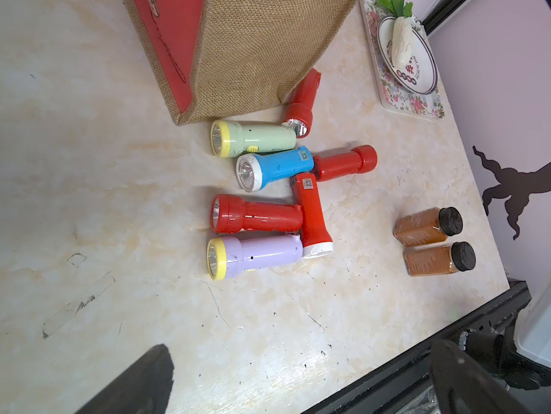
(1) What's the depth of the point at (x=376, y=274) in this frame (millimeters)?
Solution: It's 452 millimeters away.
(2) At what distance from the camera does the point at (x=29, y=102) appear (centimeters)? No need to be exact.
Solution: Looks like 31 centimeters.
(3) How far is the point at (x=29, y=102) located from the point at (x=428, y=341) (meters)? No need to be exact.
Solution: It comes to 0.65 meters.
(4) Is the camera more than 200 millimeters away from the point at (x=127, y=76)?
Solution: yes
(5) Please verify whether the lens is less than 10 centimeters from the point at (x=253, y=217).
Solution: no
